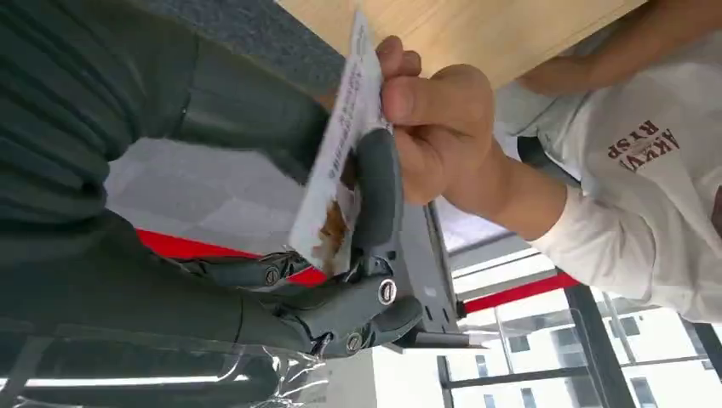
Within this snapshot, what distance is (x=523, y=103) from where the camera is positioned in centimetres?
77.9

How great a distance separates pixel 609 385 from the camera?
2.110 meters

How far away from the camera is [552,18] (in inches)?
17.85

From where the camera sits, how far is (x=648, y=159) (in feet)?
1.900

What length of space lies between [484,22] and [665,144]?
36.2cm

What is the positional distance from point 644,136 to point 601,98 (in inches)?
4.22

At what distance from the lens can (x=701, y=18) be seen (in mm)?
467

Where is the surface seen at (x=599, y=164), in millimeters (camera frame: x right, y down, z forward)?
(419, -74, 642)

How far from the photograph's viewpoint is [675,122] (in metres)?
0.556

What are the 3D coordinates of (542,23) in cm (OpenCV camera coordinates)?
(22.8, -23.1, 45.8)

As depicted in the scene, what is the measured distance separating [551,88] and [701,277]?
1.147ft

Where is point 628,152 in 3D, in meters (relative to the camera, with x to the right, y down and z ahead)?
(0.441, -0.090, 0.601)

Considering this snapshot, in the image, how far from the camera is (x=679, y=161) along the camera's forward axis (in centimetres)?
54.6

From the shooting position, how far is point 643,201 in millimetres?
562

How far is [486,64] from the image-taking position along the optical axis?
51.1 centimetres
